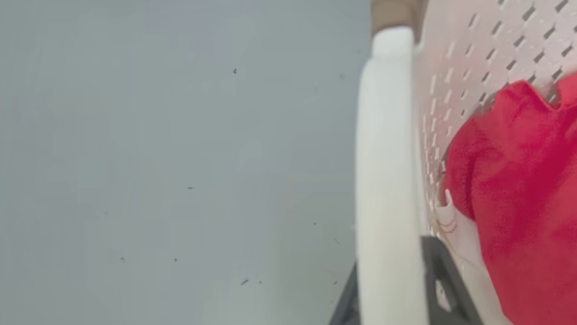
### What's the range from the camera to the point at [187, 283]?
Close to 26.0 centimetres.

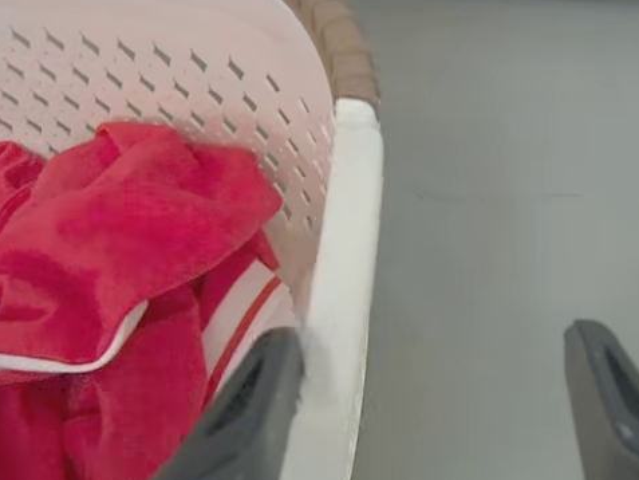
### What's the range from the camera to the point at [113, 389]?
Close to 20.9 centimetres.

